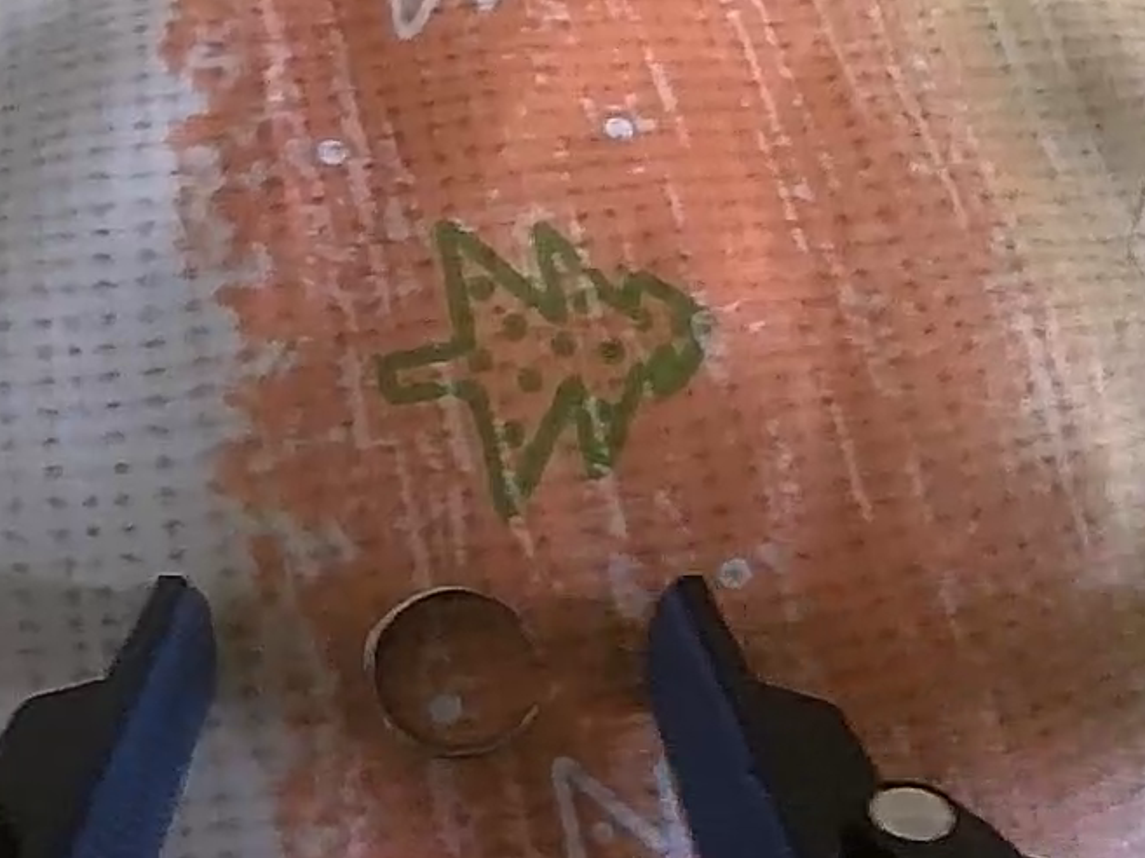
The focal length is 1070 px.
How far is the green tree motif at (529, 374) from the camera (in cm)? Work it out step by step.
True size: about 3.0 cm
Edges: (484, 468), (585, 259)
Size in pixels = sqrt((585 - 484)^2 + (468 - 259)^2) = 232 px
Depth = focal length * true size / size in pixels = 1070 * 3.0 / 232 = 13.8 cm
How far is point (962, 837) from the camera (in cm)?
7.1
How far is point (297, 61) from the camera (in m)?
0.147
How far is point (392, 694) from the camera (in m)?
0.118
